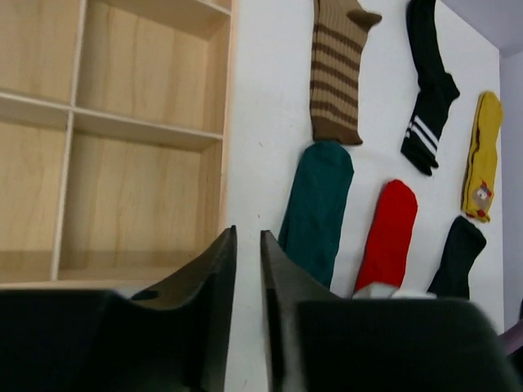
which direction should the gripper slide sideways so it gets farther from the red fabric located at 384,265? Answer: left
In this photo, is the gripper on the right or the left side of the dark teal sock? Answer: left
